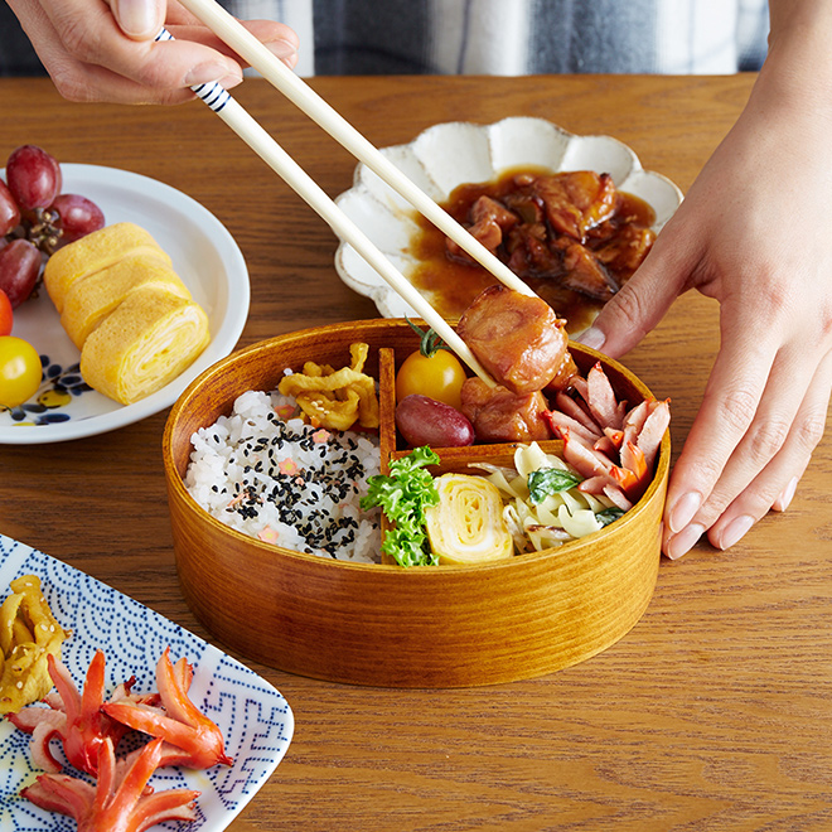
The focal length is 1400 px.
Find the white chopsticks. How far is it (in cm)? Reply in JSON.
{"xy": [330, 211], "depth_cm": 42.6}
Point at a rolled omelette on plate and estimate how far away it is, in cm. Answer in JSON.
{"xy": [125, 312], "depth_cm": 53.1}
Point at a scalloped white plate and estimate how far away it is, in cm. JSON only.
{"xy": [477, 164], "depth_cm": 64.1}
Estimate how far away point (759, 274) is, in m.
0.48
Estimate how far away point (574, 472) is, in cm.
44.7
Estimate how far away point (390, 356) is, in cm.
48.4
